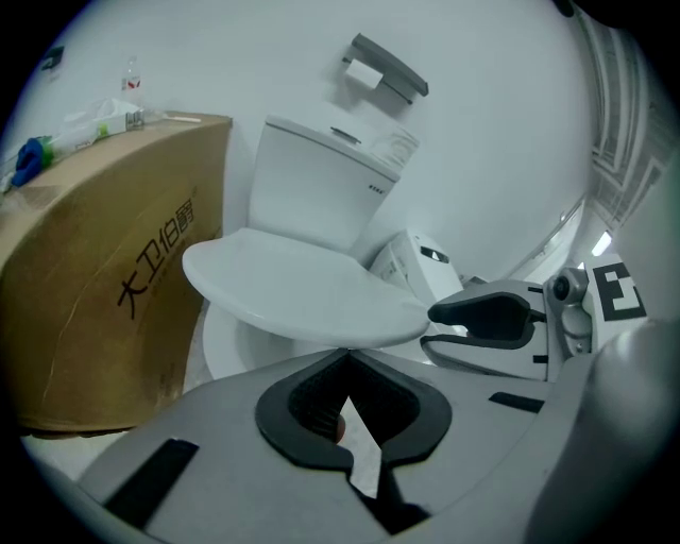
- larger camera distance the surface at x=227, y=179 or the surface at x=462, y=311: surface at x=227, y=179
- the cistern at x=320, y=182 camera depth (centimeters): 36.5
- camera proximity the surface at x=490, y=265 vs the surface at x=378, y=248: surface at x=378, y=248
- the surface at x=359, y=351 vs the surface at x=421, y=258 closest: surface at x=359, y=351
